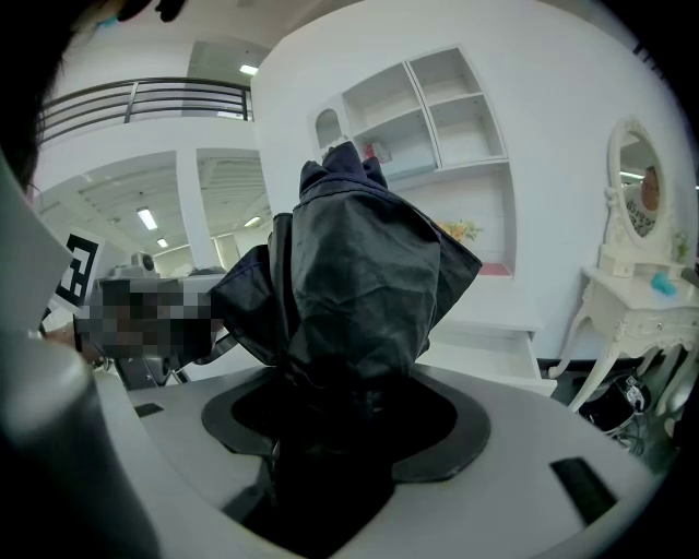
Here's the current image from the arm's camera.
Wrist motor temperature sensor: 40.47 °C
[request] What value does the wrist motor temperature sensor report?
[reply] The wrist motor temperature sensor reports 40.47 °C.
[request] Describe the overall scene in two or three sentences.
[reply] A wide-angle camera looks out over a pale gripper body at a dark, folded fabric object in the centre of the view. Behind it is a bright white room with built-in wall shelves, an ornate dressing table on the right and a railed upper level on the left. Part of the left side has been pixelated.
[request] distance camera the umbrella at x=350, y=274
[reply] approx. 2.7 in
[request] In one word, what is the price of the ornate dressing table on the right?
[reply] Unknown
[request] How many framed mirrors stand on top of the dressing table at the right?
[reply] Just one
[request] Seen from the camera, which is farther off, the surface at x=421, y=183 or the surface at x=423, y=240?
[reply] the surface at x=421, y=183
